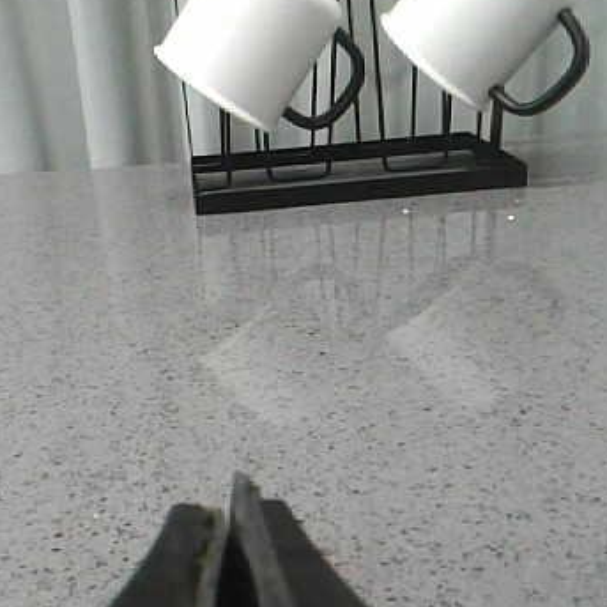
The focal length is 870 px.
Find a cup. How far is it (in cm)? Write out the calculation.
Location: (466, 27)
Endpoints: (397, 44), (588, 44)
Size in pixels = 588 - 397 = 191 px
Real size ~ 11.4 cm
Depth = focal length * real size / size in pixels = 870 * 11.4 / 191 = 51.9 cm
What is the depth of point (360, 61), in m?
0.558
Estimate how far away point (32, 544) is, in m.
0.260
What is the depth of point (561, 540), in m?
0.244
